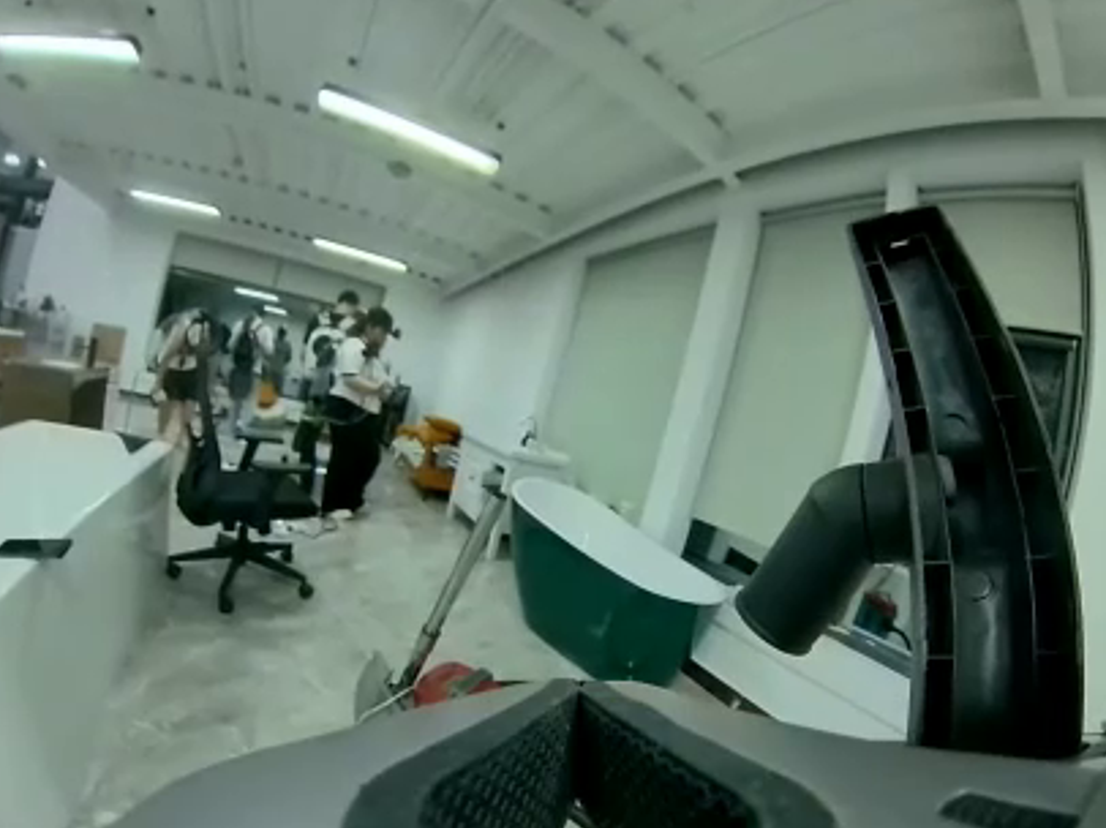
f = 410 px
Q1. Could you tell me whether the green bathtub at (611, 597) would fit into a gap 0.7 m wide? (yes/no)
A1. no

Q2. how far away is the green bathtub at (611, 597) from the camera in this shot
A2. approximately 1.61 m

